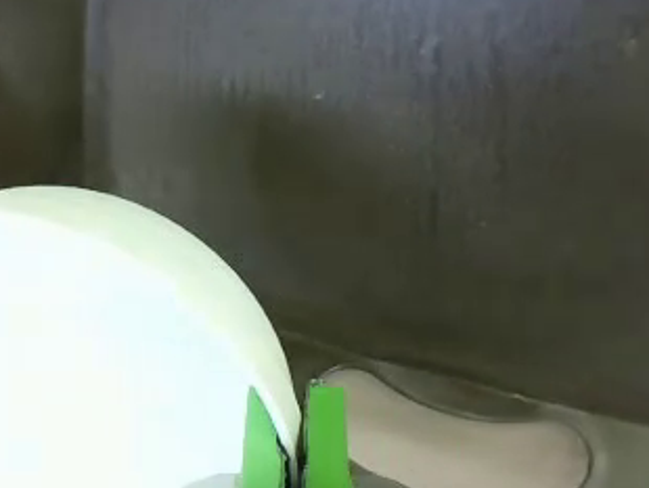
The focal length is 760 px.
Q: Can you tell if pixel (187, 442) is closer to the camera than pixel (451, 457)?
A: yes
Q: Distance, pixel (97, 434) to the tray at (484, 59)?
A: approx. 128 mm
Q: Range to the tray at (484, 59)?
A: approx. 178 mm
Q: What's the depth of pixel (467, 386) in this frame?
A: approx. 223 mm
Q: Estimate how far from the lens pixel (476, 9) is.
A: approx. 172 mm
